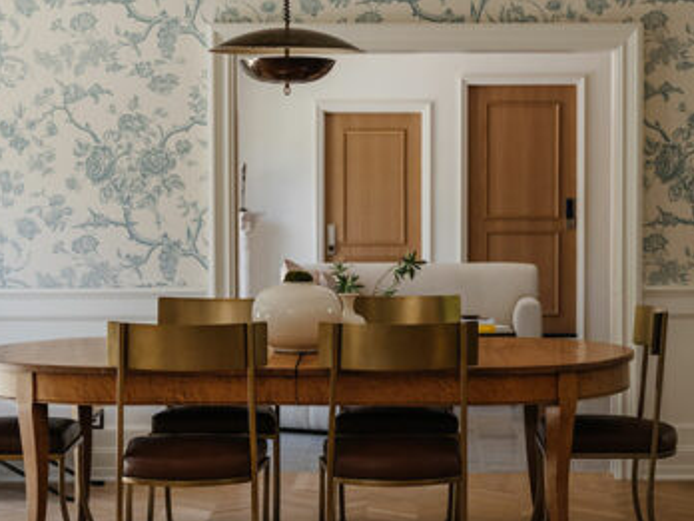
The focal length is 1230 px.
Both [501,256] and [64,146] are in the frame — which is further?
[501,256]

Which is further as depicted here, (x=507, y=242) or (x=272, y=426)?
(x=507, y=242)

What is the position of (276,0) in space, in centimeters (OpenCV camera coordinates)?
(-34, -127, 603)

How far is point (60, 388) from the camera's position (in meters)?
4.09

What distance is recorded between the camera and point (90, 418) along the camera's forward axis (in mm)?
4725

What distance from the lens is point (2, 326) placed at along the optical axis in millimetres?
6178

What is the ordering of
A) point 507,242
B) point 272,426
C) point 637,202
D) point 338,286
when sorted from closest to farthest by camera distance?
point 272,426 → point 637,202 → point 338,286 → point 507,242

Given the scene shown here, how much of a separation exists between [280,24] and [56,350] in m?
2.18

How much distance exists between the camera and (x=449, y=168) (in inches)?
398

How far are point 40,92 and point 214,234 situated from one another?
3.61ft

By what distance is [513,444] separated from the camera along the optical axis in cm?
675

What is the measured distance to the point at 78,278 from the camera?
616cm

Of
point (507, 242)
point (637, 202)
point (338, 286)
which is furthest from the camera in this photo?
point (507, 242)

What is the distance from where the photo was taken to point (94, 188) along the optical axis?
20.1 feet

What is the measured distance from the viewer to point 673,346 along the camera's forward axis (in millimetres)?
5907

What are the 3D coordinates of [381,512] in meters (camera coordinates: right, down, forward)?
(0.15, 1.07, 5.24)

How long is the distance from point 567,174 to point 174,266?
4811 millimetres

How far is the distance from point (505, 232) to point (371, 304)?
548 centimetres

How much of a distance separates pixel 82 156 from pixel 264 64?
131 cm

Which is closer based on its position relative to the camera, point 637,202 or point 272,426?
point 272,426

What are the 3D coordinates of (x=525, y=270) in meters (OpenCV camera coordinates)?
(1.23, 0.07, 8.40)

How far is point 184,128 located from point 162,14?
22.3 inches

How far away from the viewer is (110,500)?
18.4 ft
